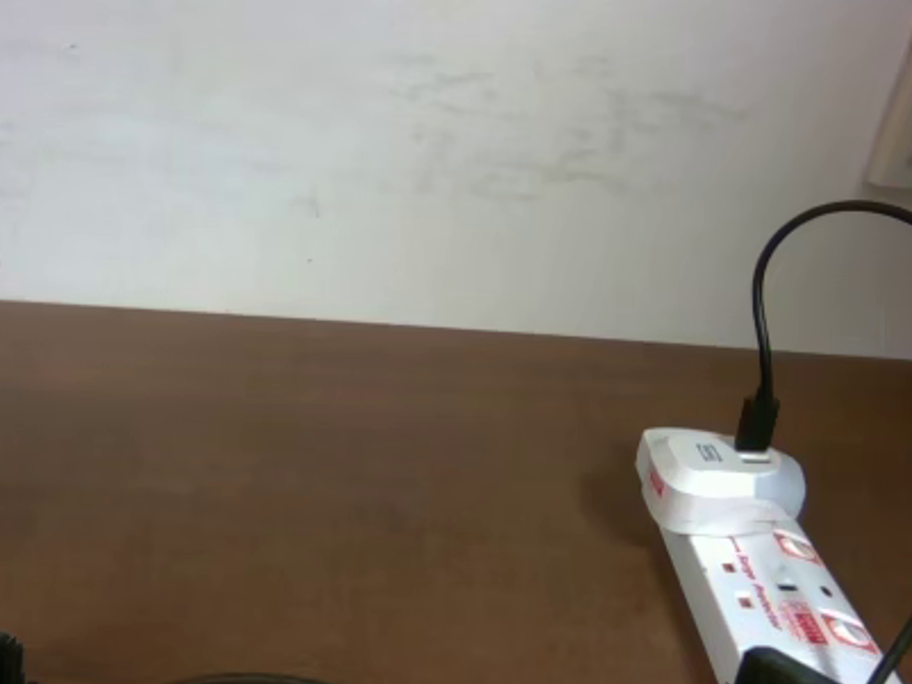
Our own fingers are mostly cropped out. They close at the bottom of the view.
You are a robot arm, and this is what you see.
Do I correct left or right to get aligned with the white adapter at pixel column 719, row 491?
right

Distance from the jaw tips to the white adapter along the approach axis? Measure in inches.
~8.9 inches

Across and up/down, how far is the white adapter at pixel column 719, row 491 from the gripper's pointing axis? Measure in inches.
right 6.2 inches; down 4.3 inches

